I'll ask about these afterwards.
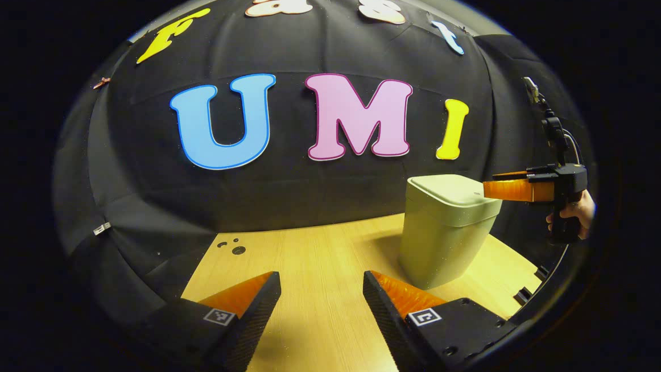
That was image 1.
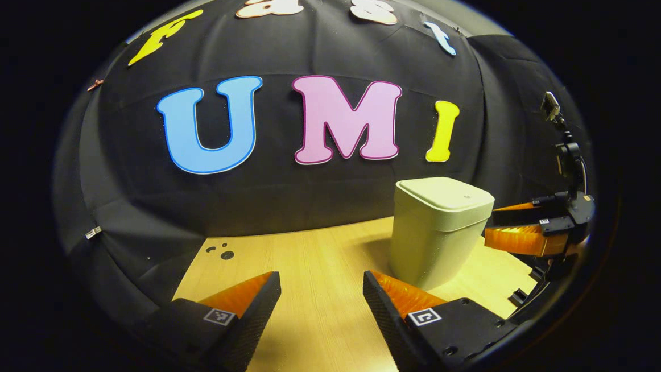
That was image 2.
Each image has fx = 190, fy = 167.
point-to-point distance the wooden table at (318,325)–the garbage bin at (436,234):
332 millimeters
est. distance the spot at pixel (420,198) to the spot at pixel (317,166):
330 millimeters
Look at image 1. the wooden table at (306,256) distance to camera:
536 millimeters
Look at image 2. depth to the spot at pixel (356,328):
276 millimeters
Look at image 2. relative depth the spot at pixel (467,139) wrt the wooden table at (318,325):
384 millimeters
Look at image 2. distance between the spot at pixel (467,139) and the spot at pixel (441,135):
214 millimeters
